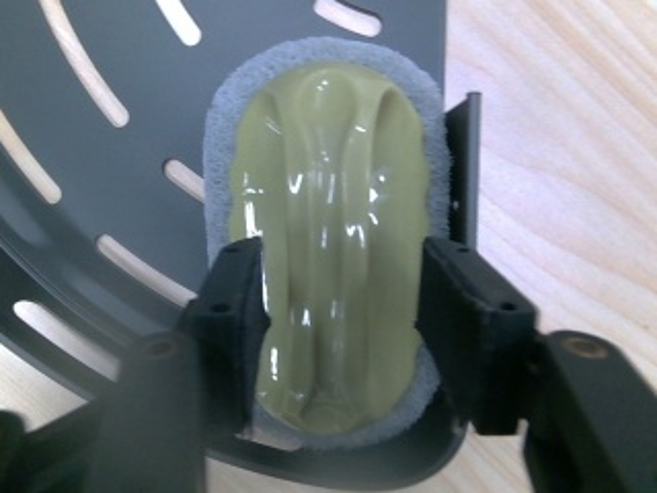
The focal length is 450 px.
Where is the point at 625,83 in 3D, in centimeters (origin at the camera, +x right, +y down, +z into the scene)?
(10.5, -5.8, 16.4)

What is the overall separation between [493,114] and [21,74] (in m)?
0.177

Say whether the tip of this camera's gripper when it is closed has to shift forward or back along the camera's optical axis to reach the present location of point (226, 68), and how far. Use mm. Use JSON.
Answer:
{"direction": "forward", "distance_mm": 49}

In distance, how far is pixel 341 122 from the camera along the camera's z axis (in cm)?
9.8

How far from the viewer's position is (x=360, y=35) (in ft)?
0.527

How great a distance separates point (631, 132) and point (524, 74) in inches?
1.74

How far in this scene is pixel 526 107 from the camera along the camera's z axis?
165 mm

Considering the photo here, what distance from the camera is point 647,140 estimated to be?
0.549 ft

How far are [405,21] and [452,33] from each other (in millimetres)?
17

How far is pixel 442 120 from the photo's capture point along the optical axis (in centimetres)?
12.7

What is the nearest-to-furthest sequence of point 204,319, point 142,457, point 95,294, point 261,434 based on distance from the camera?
point 142,457 < point 204,319 < point 261,434 < point 95,294

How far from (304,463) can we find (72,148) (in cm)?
14.3

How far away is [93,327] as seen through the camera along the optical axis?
0.568 feet

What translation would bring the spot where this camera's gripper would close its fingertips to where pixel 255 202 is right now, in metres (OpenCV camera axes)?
(-0.021, -0.018, 0.001)

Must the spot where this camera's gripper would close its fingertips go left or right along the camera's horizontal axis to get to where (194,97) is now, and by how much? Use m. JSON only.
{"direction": "left", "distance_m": 0.052}

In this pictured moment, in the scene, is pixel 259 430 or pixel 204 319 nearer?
pixel 204 319

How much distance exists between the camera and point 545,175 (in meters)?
0.169

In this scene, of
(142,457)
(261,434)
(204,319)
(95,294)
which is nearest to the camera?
(142,457)

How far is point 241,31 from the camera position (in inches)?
6.31

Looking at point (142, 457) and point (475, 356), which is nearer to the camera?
point (142, 457)

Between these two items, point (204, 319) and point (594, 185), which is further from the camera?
point (594, 185)

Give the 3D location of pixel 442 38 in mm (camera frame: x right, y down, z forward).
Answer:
(40, -74, 160)

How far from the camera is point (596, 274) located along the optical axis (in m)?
0.174

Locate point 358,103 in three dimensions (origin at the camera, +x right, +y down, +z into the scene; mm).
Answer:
(6, -31, 98)

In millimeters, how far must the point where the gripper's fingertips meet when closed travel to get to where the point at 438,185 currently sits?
41

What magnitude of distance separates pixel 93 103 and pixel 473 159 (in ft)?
0.455

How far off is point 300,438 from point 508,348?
9.6 centimetres
